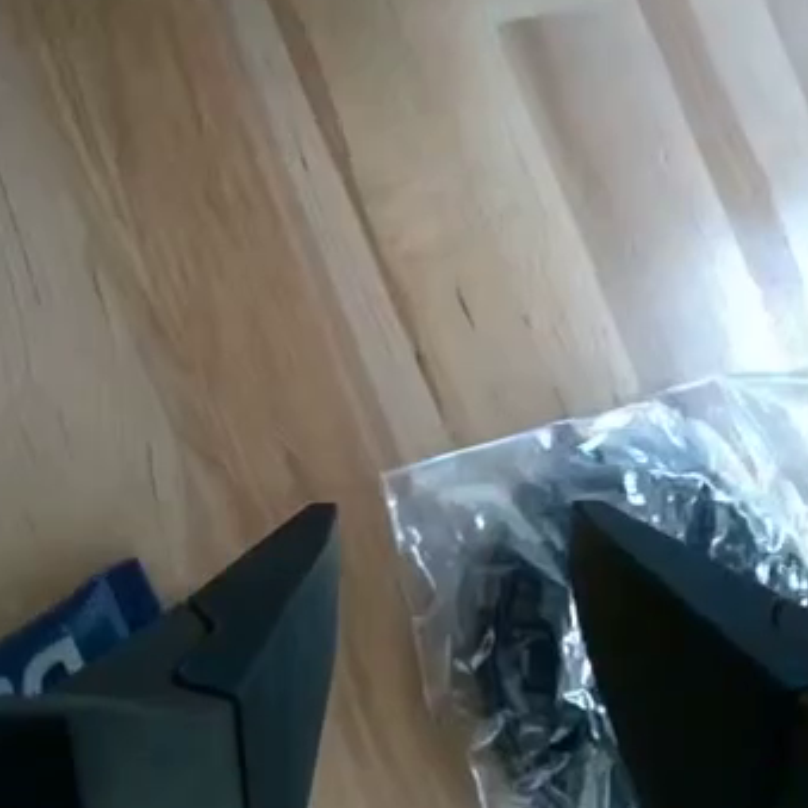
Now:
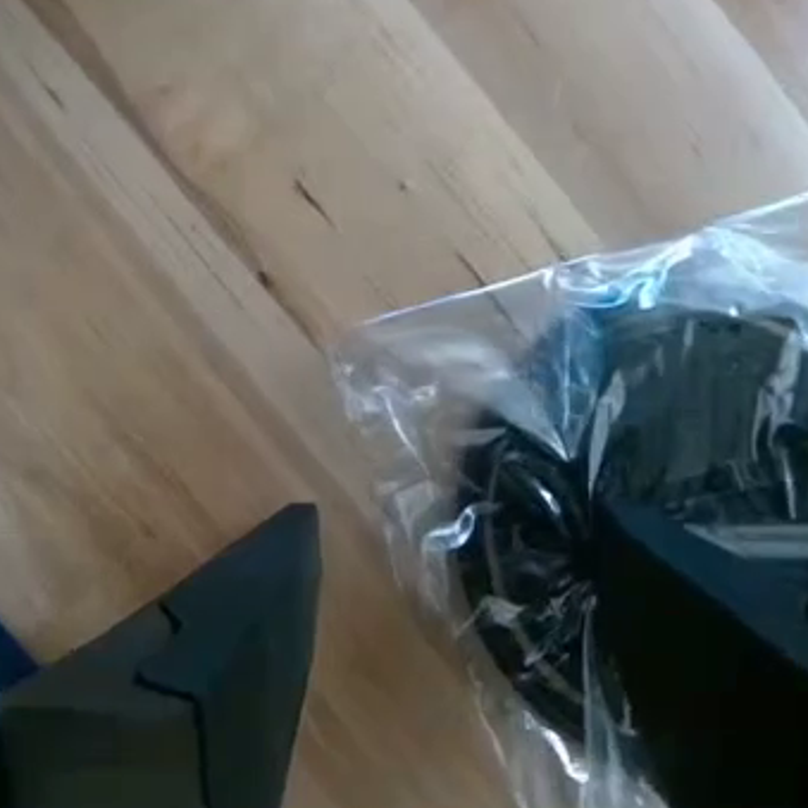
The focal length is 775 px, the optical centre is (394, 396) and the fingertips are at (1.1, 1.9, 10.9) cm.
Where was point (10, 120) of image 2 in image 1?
[266, 167]
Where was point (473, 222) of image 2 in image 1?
[569, 364]
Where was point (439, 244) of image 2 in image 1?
[543, 373]
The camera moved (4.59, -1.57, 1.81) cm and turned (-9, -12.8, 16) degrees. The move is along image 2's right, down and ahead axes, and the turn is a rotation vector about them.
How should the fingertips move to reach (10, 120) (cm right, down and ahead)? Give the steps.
Match in image 1: (266, 167)
Lens distortion: small
Without the rotation = (266, 167) rotated by (9, 12.8, -16) degrees = (359, 57)
Parallax in x = 359 − 10 = 349 px
Pixels from centre = 359 − 394 = -35 px
Depth = (focal length × move right − pixels from centre × move ahead) / parallax = (775 × 4.59 − (-35) × 1.81) / 349 = (3557.25 − (-63.35)) / 349 = 3620.6 / 349 = 10.4 cm
Right of the camera = (x − centre x) × depth / focal length = (10 − 394) × 10.4 / 775 = -5.2 cm
Down from the camera = (y − centre y) × depth / focal length = (120 − 396) × 10.4 / 775 = -3.7 cm
From the fingertips = (right, down, depth) − fingertips = (-5.2, -3.7, 10.4) − (1.1, 1.9, 10.9) = (-6.3, -5.6, -0.5) cm
Is that point where the fingertips would close? no
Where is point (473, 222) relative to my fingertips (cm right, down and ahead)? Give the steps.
Match in image 1: (569, 364)
Lens distortion: small
Without the rotation = (569, 364) rotated by (9, 12.8, -16) degrees = (733, 155)
Parallax in x = 733 − 473 = 260 px
Pixels from centre = 733 − 394 = 339 px
Depth = (focal length × move right − pixels from centre × move ahead) / parallax = (775 × 4.59 − 339 × 1.81) / 260 = (3557.25 − 613.59) / 260 = 2943.66 / 260 = 11.3 cm
Right of the camera = (x − centre x) × depth / focal length = (473 − 394) × 11.3 / 775 = 1.2 cm
Down from the camera = (y − centre y) × depth / focal length = (222 − 396) × 11.3 / 775 = -2.5 cm
From the fingertips = (right, down, depth) − fingertips = (1.2, -2.5, 11.3) − (1.1, 1.9, 10.9) = (0.1, -4.4, 0.4) cm
Is that point where the fingertips would close? no
